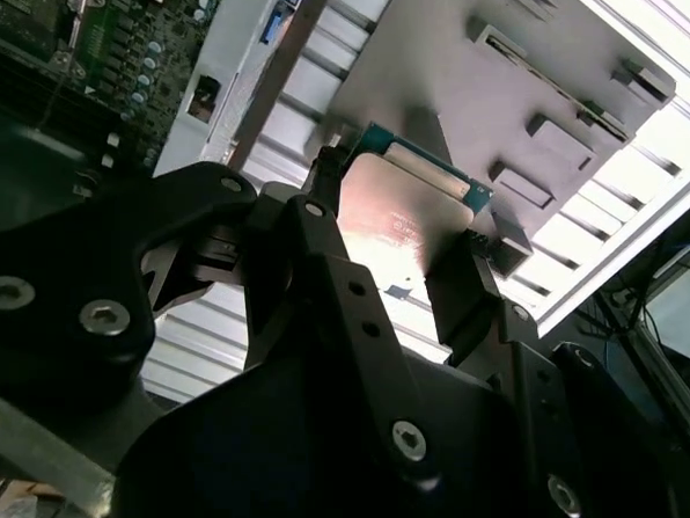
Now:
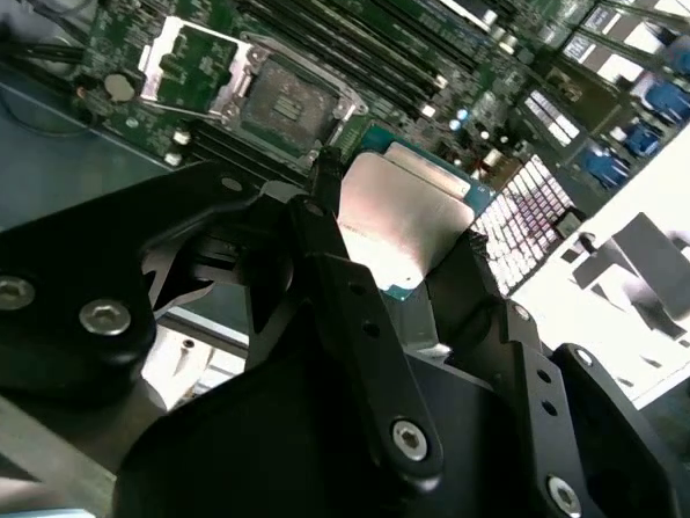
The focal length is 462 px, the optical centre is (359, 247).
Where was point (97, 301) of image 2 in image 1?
on the gripper
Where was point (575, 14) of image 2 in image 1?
out of view
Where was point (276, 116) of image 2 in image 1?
[6, 9]
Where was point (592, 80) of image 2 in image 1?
out of view
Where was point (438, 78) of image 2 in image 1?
out of view
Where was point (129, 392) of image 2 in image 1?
on the gripper
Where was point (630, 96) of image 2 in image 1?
out of view
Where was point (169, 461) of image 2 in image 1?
on the gripper
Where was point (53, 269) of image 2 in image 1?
on the gripper
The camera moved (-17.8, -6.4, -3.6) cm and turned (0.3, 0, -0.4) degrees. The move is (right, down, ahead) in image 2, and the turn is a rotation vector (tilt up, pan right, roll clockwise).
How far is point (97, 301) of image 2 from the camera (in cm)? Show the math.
Match in image 1: it moves with the camera, so can't triangulate
Depth by eye ≈ 6.5 cm
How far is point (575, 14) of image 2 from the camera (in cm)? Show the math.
Match in image 1: out of view, so can't triangulate
Depth by eye ≈ 30.8 cm
